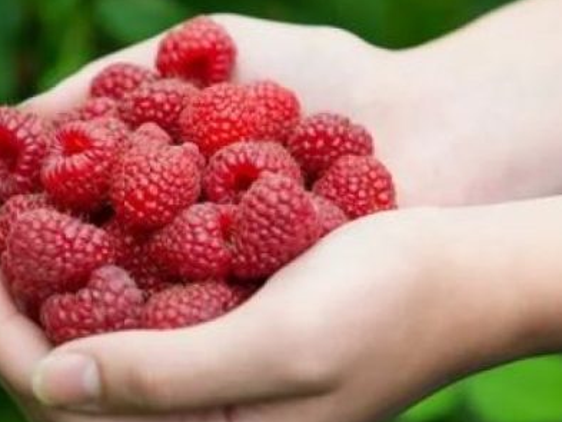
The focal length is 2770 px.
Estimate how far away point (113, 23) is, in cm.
84.2
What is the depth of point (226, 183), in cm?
60.9
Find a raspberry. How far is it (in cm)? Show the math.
Position in the image: (53, 253)
Endpoints: (3, 272), (109, 235)
Apparent span = sqrt((109 - 3)^2 + (272 - 235)^2) = 112 px
True span ≈ 2.3 cm
Distance = focal length * true span / apparent span = 2770 * 2.3 / 112 = 56.9 cm
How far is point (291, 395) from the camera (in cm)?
54.6
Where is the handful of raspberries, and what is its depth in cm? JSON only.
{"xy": [166, 190], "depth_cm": 59.8}
